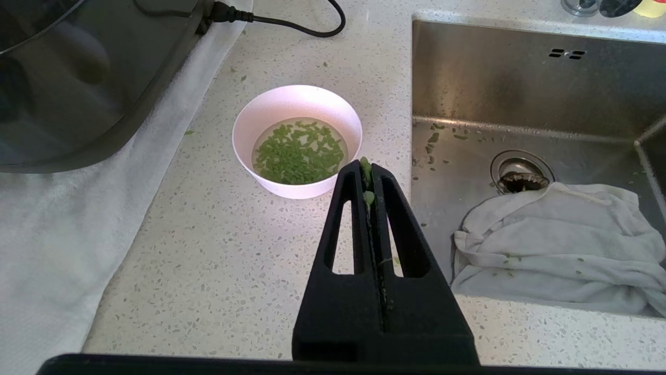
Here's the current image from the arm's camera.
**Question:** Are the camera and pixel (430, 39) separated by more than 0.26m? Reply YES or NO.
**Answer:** YES

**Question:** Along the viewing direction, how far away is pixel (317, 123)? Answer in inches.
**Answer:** 13.5in

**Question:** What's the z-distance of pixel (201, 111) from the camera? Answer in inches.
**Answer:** 15.0in

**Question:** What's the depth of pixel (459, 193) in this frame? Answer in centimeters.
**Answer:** 47.8cm

